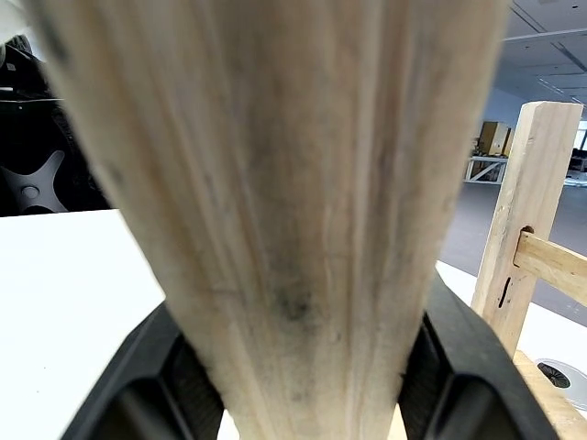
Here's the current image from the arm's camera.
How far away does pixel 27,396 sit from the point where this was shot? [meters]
0.200 m
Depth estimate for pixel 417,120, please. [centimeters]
4.3 cm
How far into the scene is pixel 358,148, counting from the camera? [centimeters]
4.4 cm
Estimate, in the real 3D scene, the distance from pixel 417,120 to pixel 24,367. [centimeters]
33.0 cm
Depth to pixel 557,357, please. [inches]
10.1 in
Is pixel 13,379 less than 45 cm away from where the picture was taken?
Yep
